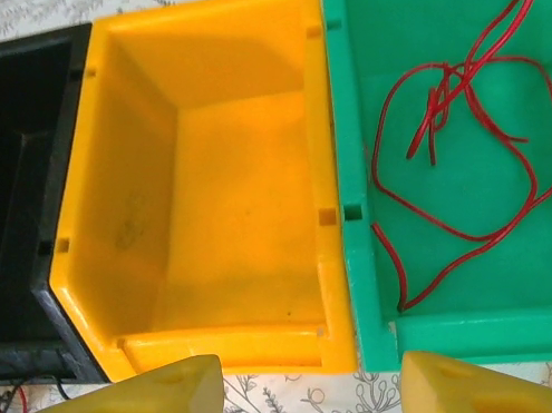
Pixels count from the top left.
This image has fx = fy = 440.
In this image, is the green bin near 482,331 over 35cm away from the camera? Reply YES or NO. NO
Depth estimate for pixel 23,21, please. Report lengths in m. 0.373
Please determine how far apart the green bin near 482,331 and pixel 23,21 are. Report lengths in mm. 410
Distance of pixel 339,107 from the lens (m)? 0.176
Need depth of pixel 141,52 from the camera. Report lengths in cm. 23.9
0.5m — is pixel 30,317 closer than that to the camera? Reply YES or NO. YES
